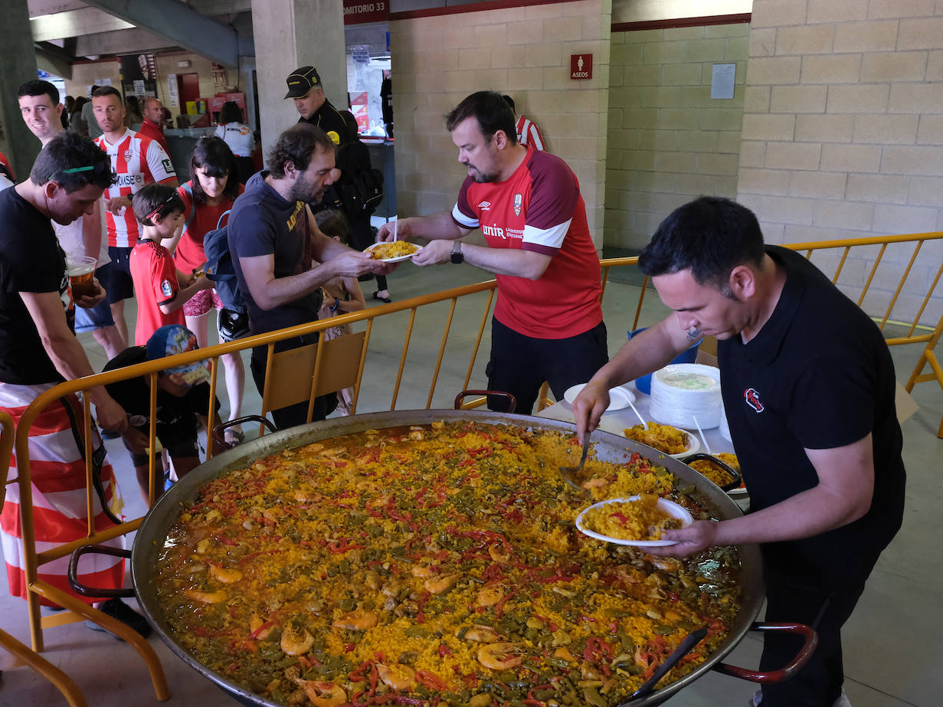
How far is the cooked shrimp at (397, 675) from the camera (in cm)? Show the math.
Opposite edges: (378, 675), (415, 676)
Physical size ≈ 7.8 cm
Apparent size = √((415 - 378)² + (676 - 675)²) = 37 px
Focal length ≈ 760 px
Depth = focal length · physical size / apparent size = 760 · 7.8 / 37 = 160.2 cm
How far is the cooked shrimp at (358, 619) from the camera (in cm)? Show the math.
Opposite edges: (332, 622), (377, 618)
Physical size ≈ 10.6 cm
Apparent size = √((377 - 332)² + (622 - 618)²) = 45 px
Depth = focal length · physical size / apparent size = 760 · 10.6 / 45 = 179.0 cm
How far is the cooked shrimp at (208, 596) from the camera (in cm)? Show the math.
Opposite edges: (185, 595), (226, 595)
Physical size ≈ 10.3 cm
Apparent size = 226 - 185 = 41 px
Depth = focal length · physical size / apparent size = 760 · 10.3 / 41 = 190.9 cm
